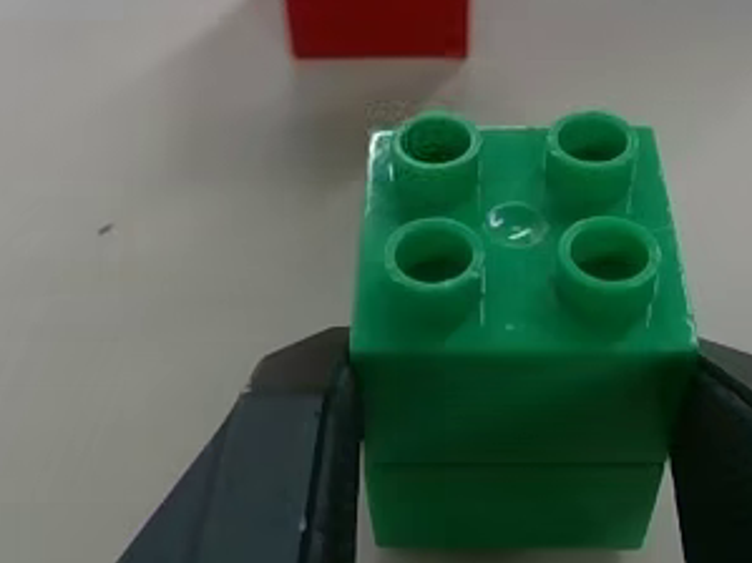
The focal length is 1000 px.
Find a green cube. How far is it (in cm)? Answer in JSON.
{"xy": [521, 333], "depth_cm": 9.3}
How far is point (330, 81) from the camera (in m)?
0.182
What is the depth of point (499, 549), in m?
0.111
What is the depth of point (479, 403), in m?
0.098
